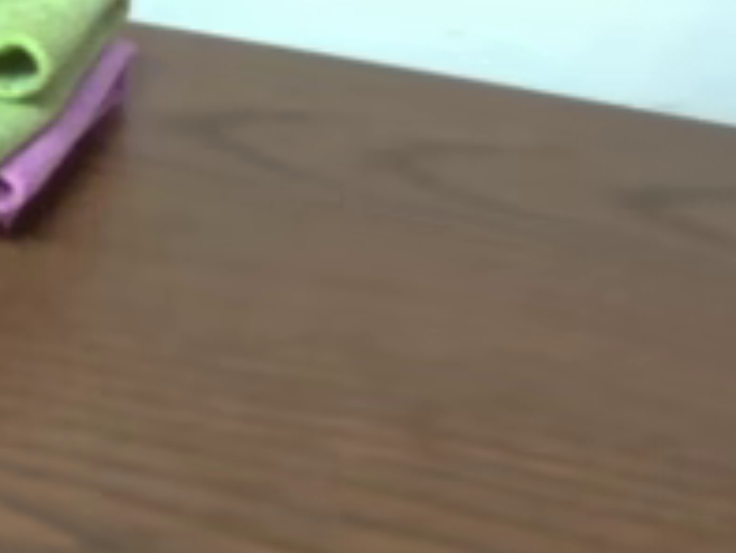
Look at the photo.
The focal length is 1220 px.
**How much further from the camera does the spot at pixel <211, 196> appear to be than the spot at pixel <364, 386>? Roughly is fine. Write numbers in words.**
three inches

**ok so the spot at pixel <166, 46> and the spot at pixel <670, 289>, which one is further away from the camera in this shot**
the spot at pixel <166, 46>

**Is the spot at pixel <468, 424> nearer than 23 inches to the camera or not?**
yes

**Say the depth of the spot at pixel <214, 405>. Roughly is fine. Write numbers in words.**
fifteen inches

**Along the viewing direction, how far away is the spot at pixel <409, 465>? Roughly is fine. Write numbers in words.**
fourteen inches

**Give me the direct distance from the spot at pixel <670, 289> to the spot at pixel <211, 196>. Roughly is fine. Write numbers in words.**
seven inches

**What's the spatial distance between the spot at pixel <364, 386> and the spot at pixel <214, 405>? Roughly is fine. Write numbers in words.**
two inches

